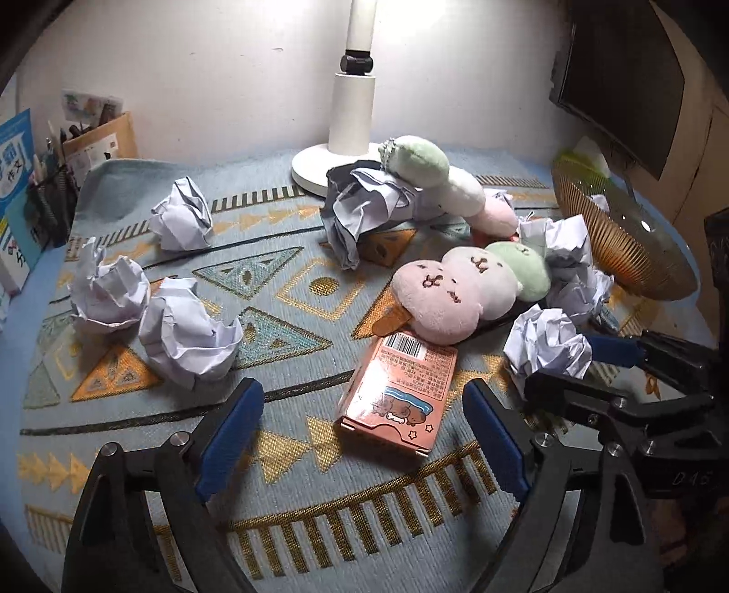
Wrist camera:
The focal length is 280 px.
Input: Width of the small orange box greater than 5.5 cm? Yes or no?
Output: no
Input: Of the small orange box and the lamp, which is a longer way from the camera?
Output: the lamp
